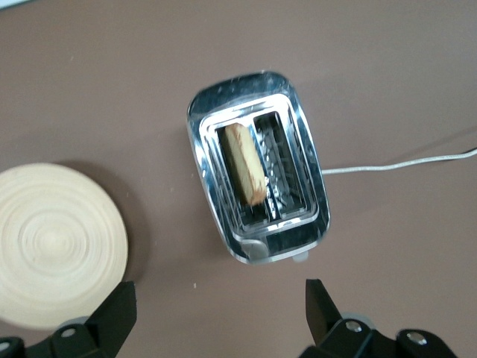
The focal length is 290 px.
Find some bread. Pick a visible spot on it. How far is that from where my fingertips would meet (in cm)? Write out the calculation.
Where the fingertips would meet: pixel (221, 285), depth ≈ 16.4 cm
Bread: pixel (245, 163), depth ≈ 36.9 cm
Ahead = object depth − fingertip depth = 36.9 − 16.4 = 20.5 cm
Right of the fingertips ≈ 1.7 cm
Down from the fingertips ≈ -8.1 cm
Straight-line distance = √(ahead² + right² + down²) = √(20.5² + 1.7² + (-8.1)²) = 22.1 cm
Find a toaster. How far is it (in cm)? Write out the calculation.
Position in the image: (280, 242)
Opposite edges: (230, 78), (287, 257)
Span in the image = √((287 − 230)² + (257 − 78)²) = 188 px
Physical span ≈ 25.0 cm
Depth = focal length × physical span ÷ span in the image = 290 × 25.0 ÷ 188 = 38.6 cm
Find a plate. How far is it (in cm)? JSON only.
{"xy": [52, 242], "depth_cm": 55.1}
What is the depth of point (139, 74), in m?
0.538
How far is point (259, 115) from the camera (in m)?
0.385
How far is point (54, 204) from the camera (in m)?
0.547
